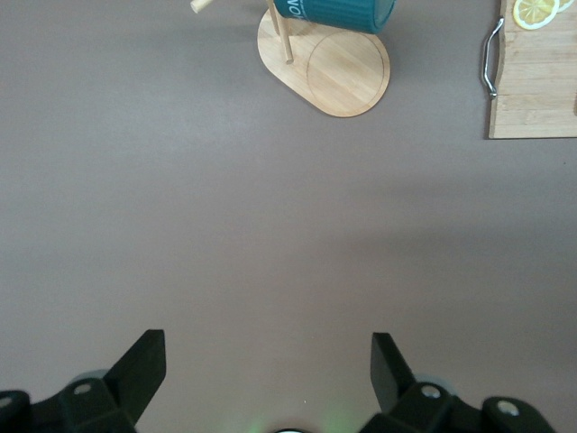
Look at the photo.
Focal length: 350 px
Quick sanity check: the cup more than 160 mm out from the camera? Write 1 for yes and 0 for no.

1

